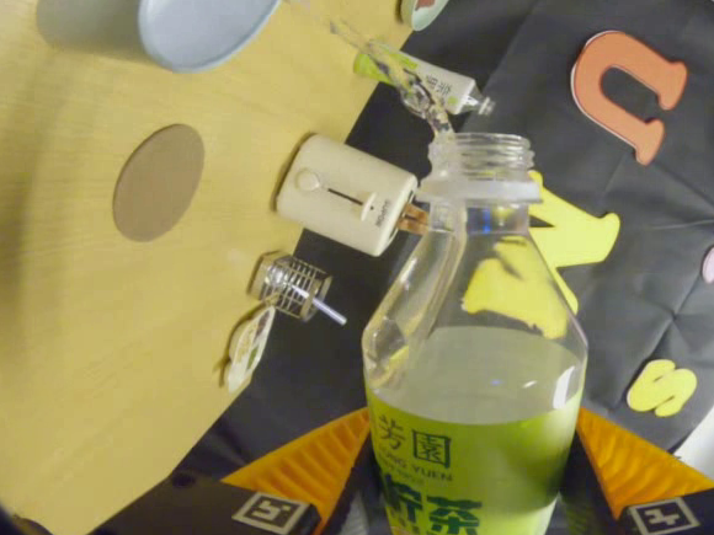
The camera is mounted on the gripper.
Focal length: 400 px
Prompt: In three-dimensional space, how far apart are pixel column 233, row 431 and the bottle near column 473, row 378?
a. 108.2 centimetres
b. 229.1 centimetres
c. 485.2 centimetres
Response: a

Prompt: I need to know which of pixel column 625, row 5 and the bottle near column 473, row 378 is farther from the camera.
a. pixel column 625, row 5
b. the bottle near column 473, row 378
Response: a

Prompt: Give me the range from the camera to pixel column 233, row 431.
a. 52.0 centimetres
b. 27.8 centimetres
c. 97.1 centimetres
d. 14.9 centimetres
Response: c

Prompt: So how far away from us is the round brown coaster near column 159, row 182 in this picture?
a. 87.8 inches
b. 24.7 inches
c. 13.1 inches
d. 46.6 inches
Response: c

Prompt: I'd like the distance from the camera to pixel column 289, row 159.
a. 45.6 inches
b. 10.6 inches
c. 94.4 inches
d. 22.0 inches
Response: d

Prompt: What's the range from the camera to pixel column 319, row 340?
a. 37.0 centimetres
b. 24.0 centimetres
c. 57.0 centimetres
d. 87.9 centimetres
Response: d

